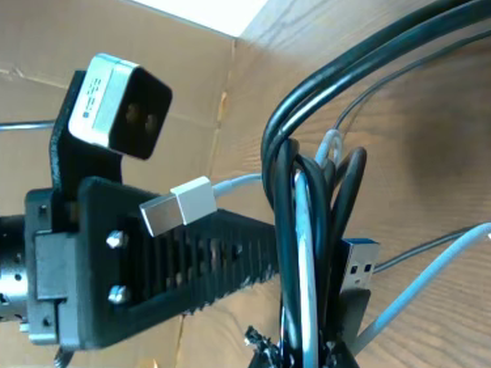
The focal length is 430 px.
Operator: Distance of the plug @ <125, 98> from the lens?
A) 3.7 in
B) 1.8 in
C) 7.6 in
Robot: C
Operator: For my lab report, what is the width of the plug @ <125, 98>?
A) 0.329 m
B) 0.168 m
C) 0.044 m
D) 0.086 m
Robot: C
